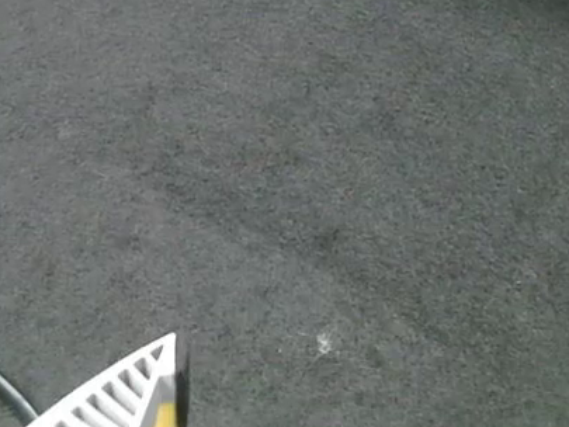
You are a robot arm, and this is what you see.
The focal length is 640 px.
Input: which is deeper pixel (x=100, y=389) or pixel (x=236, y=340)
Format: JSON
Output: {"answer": "pixel (x=236, y=340)"}
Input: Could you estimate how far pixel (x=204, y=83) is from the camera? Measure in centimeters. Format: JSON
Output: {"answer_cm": 25.3}
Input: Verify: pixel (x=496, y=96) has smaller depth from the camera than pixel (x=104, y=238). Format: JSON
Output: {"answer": false}
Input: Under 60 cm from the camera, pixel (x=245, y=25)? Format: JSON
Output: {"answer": true}
